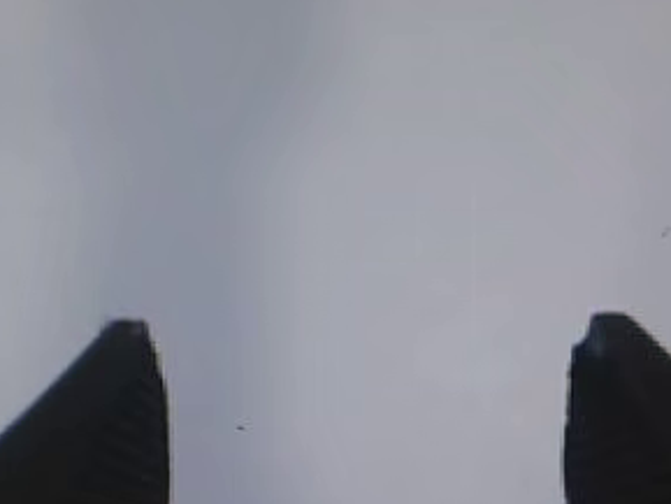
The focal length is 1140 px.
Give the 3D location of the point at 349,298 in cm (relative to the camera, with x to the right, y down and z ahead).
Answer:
(0.4, 1.3, 32.6)

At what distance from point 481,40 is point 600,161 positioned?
0.05 m

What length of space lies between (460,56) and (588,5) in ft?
0.12

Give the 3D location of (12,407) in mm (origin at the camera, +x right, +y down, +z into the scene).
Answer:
(-92, 44, 339)

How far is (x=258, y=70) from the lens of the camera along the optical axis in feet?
1.02

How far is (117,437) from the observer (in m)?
0.10

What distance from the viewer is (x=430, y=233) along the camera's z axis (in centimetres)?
32.0

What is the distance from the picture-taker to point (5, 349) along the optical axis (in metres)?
0.34

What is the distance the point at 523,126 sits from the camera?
0.31 metres

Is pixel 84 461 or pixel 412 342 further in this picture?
pixel 412 342

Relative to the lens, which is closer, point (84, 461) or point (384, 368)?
point (84, 461)

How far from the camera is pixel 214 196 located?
321mm

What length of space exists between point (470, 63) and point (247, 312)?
0.09m

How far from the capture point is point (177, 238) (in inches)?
12.78

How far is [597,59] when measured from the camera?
12.04 inches

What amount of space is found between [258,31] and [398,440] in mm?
123

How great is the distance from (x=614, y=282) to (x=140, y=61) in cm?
14.6

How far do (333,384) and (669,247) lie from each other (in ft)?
0.34

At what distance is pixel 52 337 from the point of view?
1.093 feet

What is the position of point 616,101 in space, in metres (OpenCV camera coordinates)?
(0.077, -0.041, 0.308)
